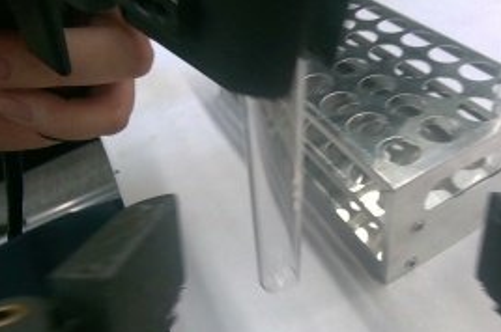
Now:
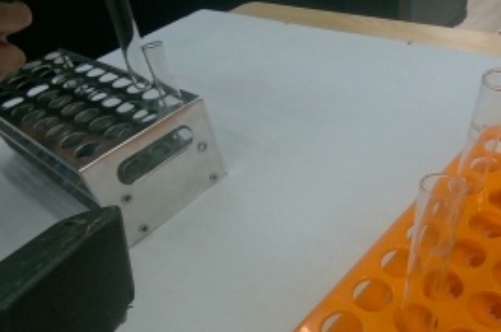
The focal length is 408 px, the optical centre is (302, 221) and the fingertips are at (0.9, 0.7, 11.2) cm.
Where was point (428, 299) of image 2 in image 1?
out of view
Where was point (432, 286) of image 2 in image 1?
out of view
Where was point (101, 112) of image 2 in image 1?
[397, 85]
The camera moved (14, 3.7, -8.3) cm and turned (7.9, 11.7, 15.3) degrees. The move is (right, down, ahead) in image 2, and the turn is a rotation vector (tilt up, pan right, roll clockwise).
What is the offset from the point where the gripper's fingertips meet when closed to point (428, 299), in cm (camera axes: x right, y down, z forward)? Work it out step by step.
In image 1: out of view, so can't triangulate
Depth ~ 17.2 cm
Right of the camera = (x - centre x) * depth / focal length = (428 - 302) * 17.2 / 408 = 5.3 cm
Down from the camera = (y - centre y) * depth / focal length = (299 - 221) * 17.2 / 408 = 3.3 cm
Offset = (right, down, depth) - fingertips = (5.3, 3.3, 17.2) - (0.9, 0.7, 11.2) = (4.4, 2.6, 6.0) cm
Would closing now pinch that exact spot? no
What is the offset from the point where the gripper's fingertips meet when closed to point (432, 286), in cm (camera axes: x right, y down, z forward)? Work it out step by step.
In image 1: out of view, so can't triangulate
Depth ~ 16.4 cm
Right of the camera = (x - centre x) * depth / focal length = (432 - 302) * 16.4 / 408 = 5.2 cm
Down from the camera = (y - centre y) * depth / focal length = (286 - 221) * 16.4 / 408 = 2.6 cm
Offset = (right, down, depth) - fingertips = (5.2, 2.6, 16.4) - (0.9, 0.7, 11.2) = (4.3, 1.9, 5.2) cm
Would closing now pinch that exact spot? no
